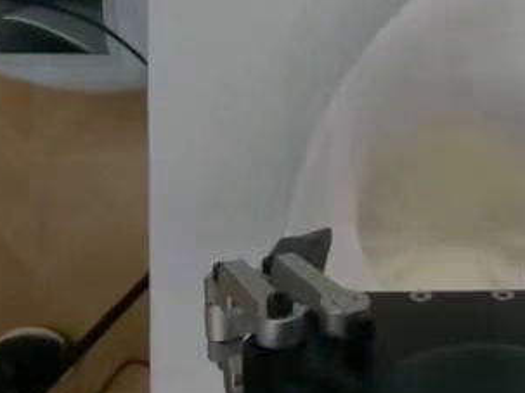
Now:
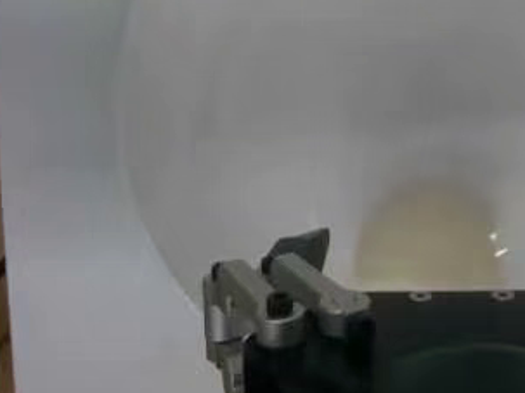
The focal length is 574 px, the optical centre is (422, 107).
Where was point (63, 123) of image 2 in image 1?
[219, 256]
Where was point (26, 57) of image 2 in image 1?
[186, 181]
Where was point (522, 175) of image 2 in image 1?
out of view
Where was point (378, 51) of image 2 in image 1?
out of view
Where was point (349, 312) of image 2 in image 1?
on the gripper
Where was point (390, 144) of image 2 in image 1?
out of view
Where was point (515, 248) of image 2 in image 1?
out of view
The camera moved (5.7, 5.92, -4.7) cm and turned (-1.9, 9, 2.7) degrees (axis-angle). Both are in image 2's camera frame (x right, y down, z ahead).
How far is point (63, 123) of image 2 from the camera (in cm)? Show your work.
In image 1: (219, 256)
Lens distortion: small
Without the rotation = (219, 256) rotated by (1.9, -9, -2.7) degrees = (121, 258)
Disparity in y = 258 - 123 = 135 px
Pixels from centre = 258 - 107 = 151 px
Depth = (focal length × move down - pixels from centre × move ahead) / disparity = (574 × 5.92 - 151 × (-4.7)) / 135 = (3398.08 - (-709.7)) / 135 = 4107.78 / 135 = 30.4 cm
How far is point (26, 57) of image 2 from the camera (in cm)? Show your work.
In image 1: (186, 181)
Lens distortion: small
Without the rotation = (186, 181) rotated by (1.9, -9, -2.7) degrees = (77, 181)
Disparity in y = 181 - 57 = 124 px
Pixels from centre = 181 - 107 = 74 px
Depth = (focal length × move down - pixels from centre × move ahead) / disparity = (574 × 5.92 - 74 × (-4.7)) / 124 = (3398.08 - (-347.8)) / 124 = 3745.88 / 124 = 30.2 cm
